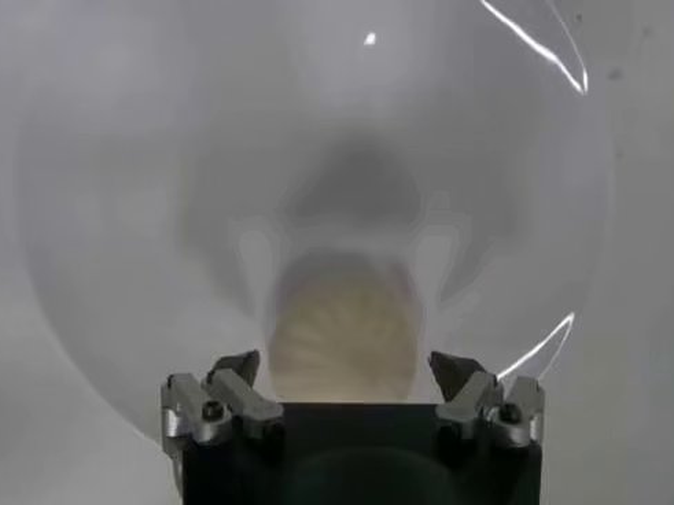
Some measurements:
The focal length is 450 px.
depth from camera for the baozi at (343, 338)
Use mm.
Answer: 263 mm.
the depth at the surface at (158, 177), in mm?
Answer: I'd estimate 245 mm.
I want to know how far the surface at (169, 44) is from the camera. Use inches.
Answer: Estimated at 9.4 in.
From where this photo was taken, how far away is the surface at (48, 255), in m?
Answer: About 0.241 m from the camera.
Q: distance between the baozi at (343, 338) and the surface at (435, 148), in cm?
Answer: About 12.3 cm.
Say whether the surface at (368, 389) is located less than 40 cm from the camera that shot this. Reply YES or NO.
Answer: YES
